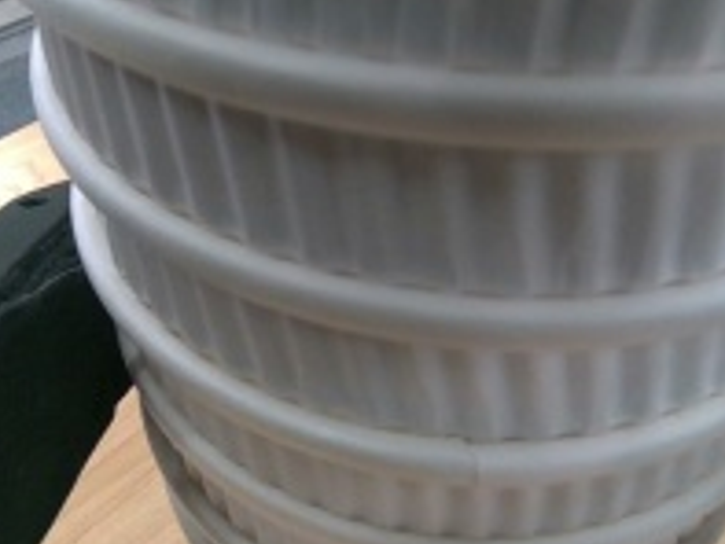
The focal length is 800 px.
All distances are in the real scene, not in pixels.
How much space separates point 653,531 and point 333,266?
0.04m

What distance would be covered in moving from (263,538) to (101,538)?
0.22 meters

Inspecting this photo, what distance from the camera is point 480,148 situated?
0.134 feet

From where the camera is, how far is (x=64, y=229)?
0.287ft

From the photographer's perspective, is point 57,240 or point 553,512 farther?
point 57,240

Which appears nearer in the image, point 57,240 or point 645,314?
point 645,314

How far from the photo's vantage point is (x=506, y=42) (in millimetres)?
38

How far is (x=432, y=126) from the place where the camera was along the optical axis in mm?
39

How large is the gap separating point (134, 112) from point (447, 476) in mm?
32

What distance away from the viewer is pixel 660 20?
37mm

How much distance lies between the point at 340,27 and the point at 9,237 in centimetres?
5.9

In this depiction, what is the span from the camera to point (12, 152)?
0.43 meters

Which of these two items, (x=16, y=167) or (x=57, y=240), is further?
(x=16, y=167)

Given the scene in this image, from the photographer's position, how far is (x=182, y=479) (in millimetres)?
81

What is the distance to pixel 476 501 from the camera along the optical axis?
6.1cm

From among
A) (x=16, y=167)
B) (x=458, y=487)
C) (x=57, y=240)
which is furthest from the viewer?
(x=16, y=167)

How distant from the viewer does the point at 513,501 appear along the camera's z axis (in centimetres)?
6.1

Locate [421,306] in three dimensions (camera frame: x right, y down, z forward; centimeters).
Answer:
(0.4, 0.2, 4.8)

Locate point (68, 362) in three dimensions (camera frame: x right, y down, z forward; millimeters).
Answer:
(-31, 9, 86)

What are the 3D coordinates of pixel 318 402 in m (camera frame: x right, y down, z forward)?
(-0.003, 0.009, 0.057)

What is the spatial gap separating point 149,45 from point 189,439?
38 mm

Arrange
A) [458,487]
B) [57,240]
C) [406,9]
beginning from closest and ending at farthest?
[406,9] < [458,487] < [57,240]
